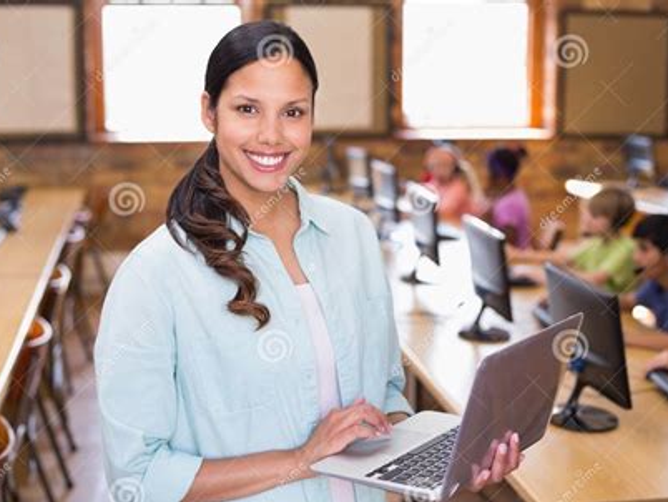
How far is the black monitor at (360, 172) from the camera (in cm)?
712.5
